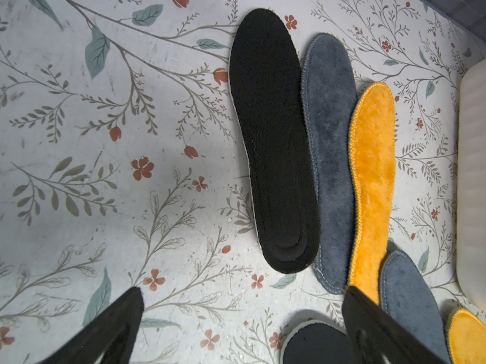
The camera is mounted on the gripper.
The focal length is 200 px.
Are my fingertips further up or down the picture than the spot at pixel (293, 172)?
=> down
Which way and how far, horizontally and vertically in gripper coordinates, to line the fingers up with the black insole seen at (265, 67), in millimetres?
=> right 23mm; up 91mm
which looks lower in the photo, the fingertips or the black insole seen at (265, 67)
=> the fingertips
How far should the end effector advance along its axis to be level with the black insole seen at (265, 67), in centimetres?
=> about 16.6cm
